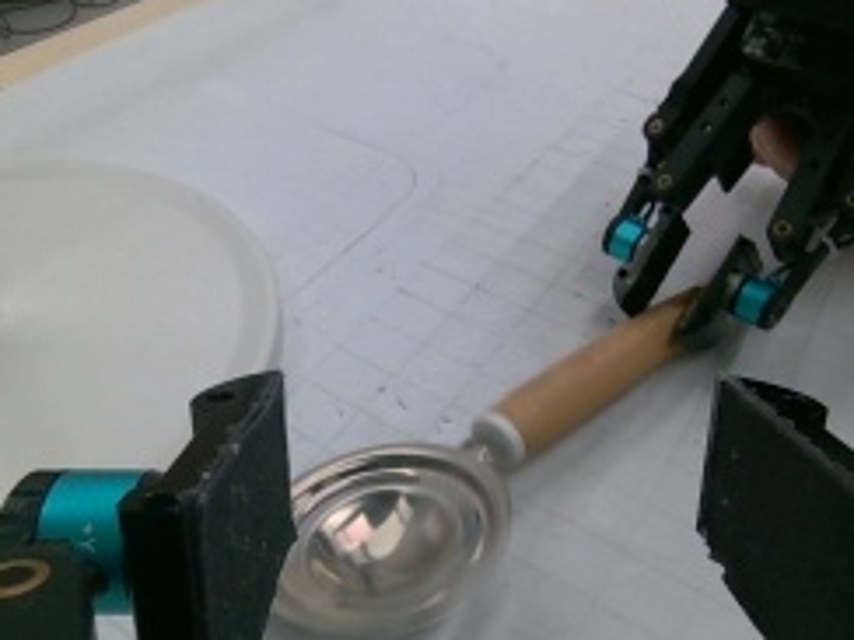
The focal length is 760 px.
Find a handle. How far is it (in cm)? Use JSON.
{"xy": [586, 382], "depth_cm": 24.4}
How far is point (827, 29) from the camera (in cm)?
23.3
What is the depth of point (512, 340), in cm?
28.1
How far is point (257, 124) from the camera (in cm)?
38.0
